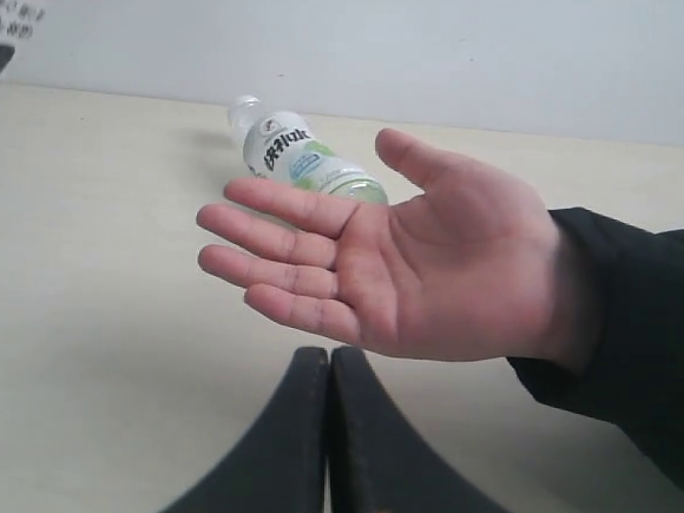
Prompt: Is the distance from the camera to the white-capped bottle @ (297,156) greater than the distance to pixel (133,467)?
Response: Yes

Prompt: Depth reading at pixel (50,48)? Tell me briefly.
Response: Somewhere near 66.3 cm.

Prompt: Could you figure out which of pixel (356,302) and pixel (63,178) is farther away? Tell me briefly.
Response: Pixel (63,178) is further.

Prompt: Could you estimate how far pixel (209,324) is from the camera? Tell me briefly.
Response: Its depth is about 39.3 cm.

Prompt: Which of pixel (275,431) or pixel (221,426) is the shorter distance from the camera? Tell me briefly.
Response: Pixel (275,431) is the nearer one.

